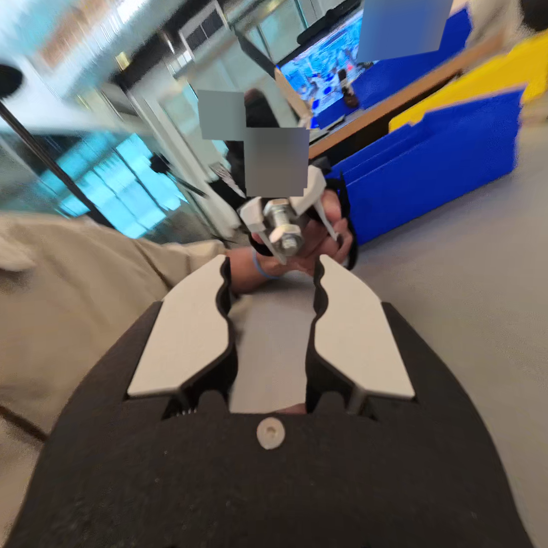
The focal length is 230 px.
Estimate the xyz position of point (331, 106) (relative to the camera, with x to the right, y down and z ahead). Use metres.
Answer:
(0.353, -1.030, 1.413)

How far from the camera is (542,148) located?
1.104 ft

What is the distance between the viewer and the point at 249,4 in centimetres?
325.5

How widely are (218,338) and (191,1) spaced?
5.133 metres

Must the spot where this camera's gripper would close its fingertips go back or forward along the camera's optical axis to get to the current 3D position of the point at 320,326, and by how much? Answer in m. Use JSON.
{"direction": "back", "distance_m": 0.063}

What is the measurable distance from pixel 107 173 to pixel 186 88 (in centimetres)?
214.2

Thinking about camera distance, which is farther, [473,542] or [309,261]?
[309,261]

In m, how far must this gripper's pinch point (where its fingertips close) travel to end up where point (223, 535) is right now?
0.119

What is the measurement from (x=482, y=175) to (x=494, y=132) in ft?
0.177

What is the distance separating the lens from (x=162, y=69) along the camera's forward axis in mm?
3840

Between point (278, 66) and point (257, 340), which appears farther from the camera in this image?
point (278, 66)

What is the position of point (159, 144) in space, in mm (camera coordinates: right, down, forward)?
(-2263, -2549, 4528)

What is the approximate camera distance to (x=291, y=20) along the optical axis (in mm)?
3891

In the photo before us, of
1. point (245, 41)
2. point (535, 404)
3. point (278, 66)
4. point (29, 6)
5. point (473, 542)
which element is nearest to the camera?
point (473, 542)

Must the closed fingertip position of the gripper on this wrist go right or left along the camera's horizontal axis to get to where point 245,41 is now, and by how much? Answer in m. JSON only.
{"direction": "left", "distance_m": 0.124}

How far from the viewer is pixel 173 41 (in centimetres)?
356.4

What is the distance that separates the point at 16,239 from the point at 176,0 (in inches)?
145.45

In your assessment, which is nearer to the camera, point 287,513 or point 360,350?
point 287,513

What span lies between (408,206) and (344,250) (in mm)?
179

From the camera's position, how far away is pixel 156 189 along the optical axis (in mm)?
4418

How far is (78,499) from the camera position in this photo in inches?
1.59

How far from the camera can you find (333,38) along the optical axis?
9.850ft

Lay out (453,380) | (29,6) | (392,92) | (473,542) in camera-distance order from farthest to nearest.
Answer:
(29,6) > (392,92) > (453,380) > (473,542)

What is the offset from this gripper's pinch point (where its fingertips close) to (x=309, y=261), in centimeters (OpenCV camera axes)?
(3.7, -0.4, 9.5)

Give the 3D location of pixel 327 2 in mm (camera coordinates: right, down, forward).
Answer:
(832, -4195, 3556)

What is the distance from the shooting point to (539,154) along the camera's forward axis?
0.327 metres

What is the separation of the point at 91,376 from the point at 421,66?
106.4cm
